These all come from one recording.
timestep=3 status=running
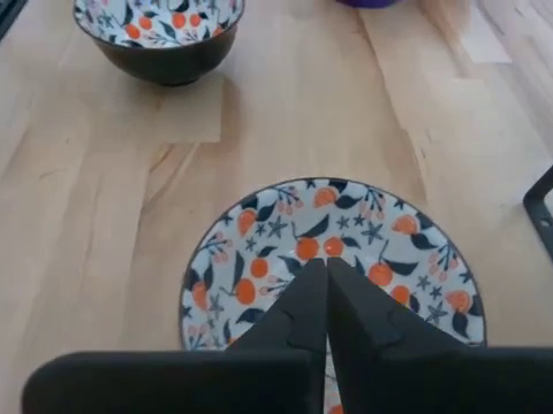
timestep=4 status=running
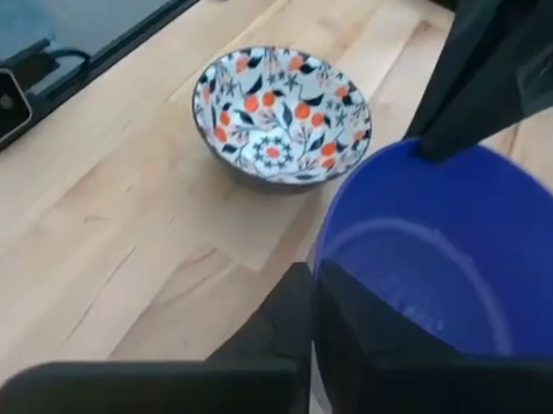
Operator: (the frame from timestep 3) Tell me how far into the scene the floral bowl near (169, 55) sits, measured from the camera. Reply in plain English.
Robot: The depth is 248 mm.
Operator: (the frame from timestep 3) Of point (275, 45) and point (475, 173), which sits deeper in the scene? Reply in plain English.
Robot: That's point (275, 45).
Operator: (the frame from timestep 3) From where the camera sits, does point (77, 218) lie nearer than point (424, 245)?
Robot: no
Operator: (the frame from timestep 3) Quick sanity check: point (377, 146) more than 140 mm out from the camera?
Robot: yes
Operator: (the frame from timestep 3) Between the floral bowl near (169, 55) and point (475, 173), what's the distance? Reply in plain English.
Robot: My estimate is 226 mm.
